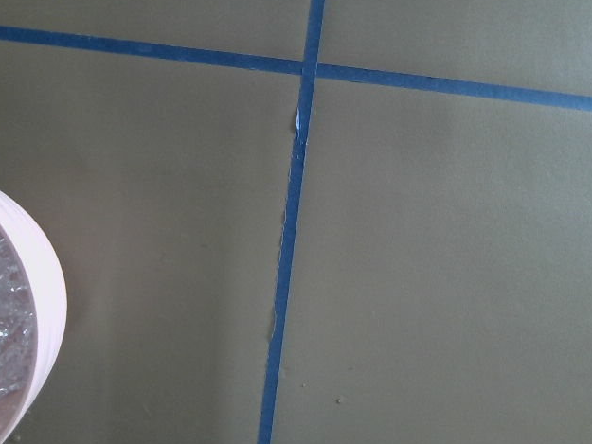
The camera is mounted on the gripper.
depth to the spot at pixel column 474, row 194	12.9 inches.
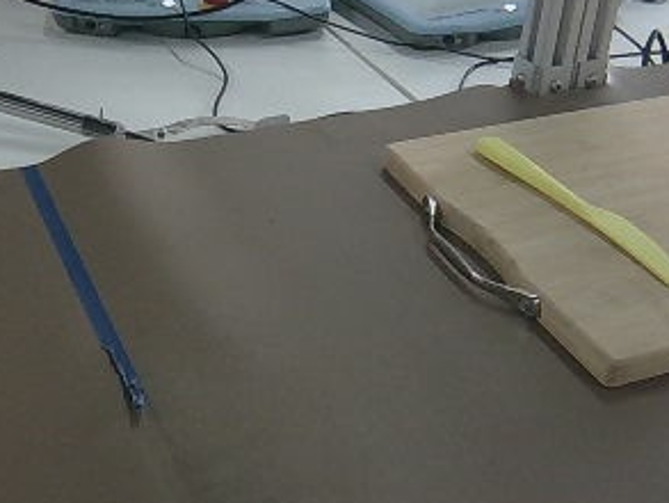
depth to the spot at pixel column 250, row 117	38.3 inches.
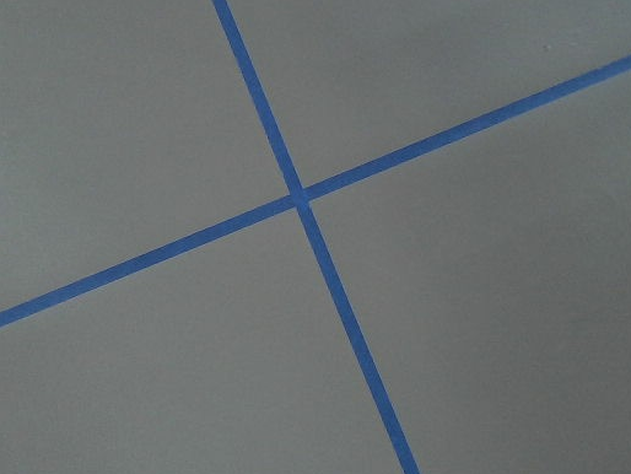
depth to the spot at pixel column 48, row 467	15.6 inches.
